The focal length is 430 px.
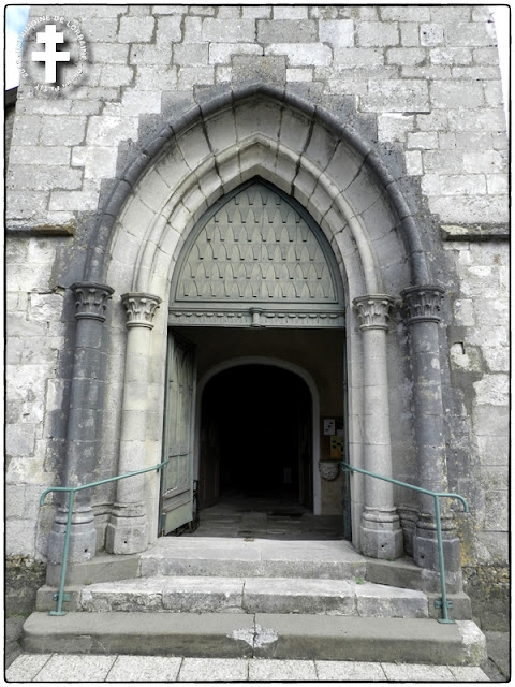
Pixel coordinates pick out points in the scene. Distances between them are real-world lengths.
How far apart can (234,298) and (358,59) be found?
261 cm

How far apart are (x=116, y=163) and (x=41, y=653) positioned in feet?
12.9

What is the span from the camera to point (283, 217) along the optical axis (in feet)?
14.7

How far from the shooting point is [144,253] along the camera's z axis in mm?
4023

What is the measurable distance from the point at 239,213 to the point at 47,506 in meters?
3.28

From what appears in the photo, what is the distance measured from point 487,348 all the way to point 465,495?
1247mm

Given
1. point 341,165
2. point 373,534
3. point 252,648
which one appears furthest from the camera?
point 341,165

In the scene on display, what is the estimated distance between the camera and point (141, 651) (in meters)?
2.82

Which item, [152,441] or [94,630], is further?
[152,441]

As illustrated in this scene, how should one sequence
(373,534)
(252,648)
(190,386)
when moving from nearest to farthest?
(252,648) → (373,534) → (190,386)

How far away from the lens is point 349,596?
3.16m

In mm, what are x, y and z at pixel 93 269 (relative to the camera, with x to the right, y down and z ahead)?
(-1416, -636, 3736)

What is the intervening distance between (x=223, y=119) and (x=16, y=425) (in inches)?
135

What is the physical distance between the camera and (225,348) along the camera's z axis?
7.40 m

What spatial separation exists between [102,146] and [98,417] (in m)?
2.53

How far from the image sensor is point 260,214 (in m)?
4.52

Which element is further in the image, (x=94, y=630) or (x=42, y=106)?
(x=42, y=106)

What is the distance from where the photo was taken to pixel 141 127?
13.6ft

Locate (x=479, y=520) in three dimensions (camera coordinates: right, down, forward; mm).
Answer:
(1803, 1436, 3512)

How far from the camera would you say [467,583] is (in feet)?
11.2

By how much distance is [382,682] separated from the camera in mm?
2576

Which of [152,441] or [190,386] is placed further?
[190,386]

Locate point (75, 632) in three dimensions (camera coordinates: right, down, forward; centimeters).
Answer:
(-120, 191, 286)
